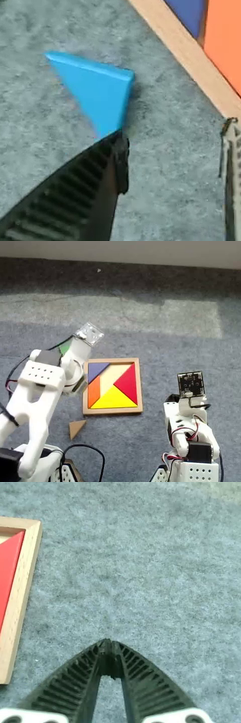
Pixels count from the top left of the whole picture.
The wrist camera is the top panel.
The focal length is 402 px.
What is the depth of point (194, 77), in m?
0.153
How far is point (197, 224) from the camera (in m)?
0.183
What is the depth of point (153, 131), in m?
0.172
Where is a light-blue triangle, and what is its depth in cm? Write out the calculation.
Pixel: (96, 91)
Edge pixels: (74, 96), (119, 67)
Span in the image = √((119 - 74)² + (96 - 67)²) = 54 px
Actual span ≈ 2.1 cm
Depth = focal length · actual span / span in the image = 402 · 2.1 / 54 = 15.6 cm
